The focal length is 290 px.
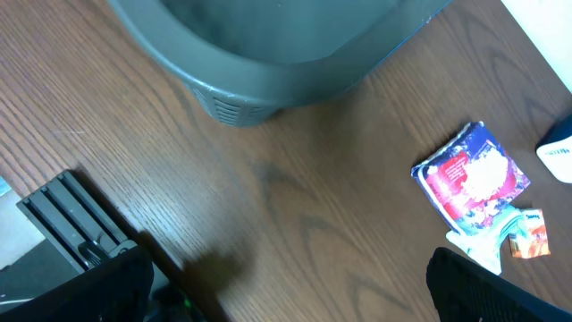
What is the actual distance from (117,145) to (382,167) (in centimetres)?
37.1

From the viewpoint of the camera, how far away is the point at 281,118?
1.370 ft

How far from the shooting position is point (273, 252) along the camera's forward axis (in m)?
0.392

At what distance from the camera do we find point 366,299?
41.2 centimetres

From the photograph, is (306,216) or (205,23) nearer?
(205,23)

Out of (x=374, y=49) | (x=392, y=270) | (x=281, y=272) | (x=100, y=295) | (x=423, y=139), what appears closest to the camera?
(x=100, y=295)

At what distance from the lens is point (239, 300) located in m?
0.375

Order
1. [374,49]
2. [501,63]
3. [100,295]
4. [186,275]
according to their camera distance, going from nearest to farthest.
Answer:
1. [100,295]
2. [374,49]
3. [186,275]
4. [501,63]

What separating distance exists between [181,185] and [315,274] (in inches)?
8.51

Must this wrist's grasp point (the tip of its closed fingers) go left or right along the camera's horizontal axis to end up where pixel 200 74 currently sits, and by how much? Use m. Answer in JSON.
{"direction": "left", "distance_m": 0.039}

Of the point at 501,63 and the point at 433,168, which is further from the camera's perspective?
the point at 501,63

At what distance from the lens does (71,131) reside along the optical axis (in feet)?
1.166

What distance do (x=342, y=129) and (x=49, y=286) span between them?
40.6 cm

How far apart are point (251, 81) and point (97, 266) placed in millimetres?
96

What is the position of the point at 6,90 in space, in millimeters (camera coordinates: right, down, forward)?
(-338, -85, 345)

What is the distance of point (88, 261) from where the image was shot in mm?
308

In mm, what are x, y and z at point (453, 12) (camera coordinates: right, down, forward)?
(297, -266, 515)

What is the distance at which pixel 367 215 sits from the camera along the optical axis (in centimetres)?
42.9

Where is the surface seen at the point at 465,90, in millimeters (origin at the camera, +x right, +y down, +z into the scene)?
(306, -122, 499)

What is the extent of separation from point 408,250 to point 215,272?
283 millimetres

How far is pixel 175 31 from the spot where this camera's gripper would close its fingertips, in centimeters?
11.3

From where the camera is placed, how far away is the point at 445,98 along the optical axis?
0.487 m

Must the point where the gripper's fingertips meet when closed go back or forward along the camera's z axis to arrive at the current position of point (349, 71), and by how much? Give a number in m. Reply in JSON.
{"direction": "forward", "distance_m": 0.055}

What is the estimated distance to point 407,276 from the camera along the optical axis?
0.431 meters

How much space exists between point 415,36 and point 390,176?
0.248m

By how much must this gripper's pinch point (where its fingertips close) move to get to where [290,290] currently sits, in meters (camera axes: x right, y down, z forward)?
(0.003, 0.140, 0.295)
